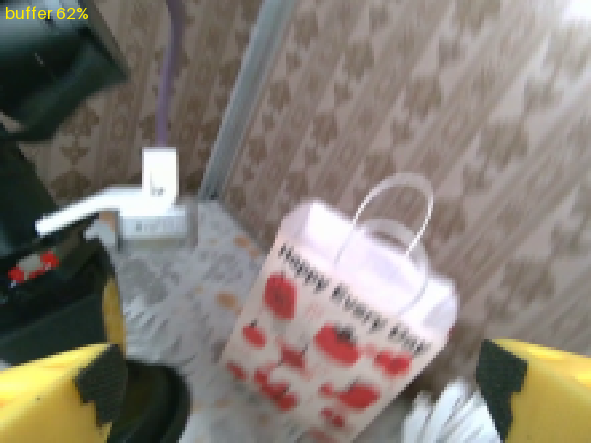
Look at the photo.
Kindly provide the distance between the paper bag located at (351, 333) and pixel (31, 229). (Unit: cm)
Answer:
30.7 centimeters
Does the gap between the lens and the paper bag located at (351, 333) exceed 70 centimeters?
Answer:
no
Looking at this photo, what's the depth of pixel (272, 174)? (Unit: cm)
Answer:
80.7 centimeters
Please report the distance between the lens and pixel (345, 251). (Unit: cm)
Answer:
49.8 centimeters
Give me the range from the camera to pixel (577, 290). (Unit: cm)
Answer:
46.7 centimeters
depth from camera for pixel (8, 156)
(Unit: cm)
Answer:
18.2 centimeters
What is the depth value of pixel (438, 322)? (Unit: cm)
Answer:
41.4 centimeters
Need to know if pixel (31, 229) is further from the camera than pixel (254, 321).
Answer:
no
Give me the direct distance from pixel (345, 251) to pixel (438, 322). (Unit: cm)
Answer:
14.9 centimeters
